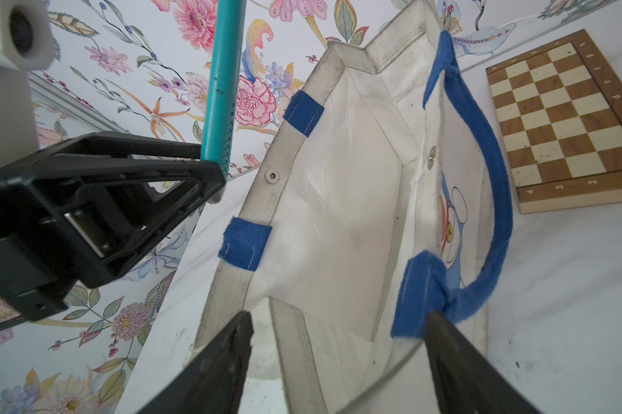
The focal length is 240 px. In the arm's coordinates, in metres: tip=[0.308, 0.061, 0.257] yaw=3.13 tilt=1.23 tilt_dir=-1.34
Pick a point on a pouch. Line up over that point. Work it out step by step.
Pouch: pixel (337, 192)
Where the gripper would land: (467, 376)
Offset right in the picture ≈ -0.067 m
Offset up in the picture ≈ 0.159 m
Picture right, in the arm's axes = (cos(yaw), sin(yaw)) = (cos(3.13), sin(3.13)) = (-1.000, 0.012)
Picture up, in the arm's axes = (-sin(yaw), cos(yaw)) = (-0.012, -1.000)
Move = offset right × picture right + offset up × picture up = -0.067 × (-1.000, 0.012) + 0.159 × (-0.012, -1.000) = (0.065, -0.160) m
Target = tip + move = (0.308, 0.061) + (0.065, -0.160) = (0.373, -0.099) m
Distance to move = √(0.065² + (-0.160)²) = 0.173 m
Lined up before the move (within 0.02 m)? 0.173 ≥ 0.02, so no
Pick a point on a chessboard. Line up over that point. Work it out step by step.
Chessboard: pixel (576, 120)
Where the gripper would land: (467, 376)
Offset right in the picture ≈ 0.196 m
Offset up in the picture ≈ 0.222 m
Picture right, in the arm's axes = (cos(yaw), sin(yaw)) = (cos(3.13), sin(3.13)) = (-1.000, 0.012)
Picture up, in the arm's axes = (-sin(yaw), cos(yaw)) = (-0.012, -1.000)
Move = offset right × picture right + offset up × picture up = 0.196 × (-1.000, 0.012) + 0.222 × (-0.012, -1.000) = (-0.199, -0.220) m
Target = tip + move = (0.308, 0.061) + (-0.199, -0.220) = (0.109, -0.159) m
Distance to move = √((-0.199)² + (-0.220)²) = 0.297 m
Lined up before the move (within 0.02 m)? 0.297 ≥ 0.02, so no
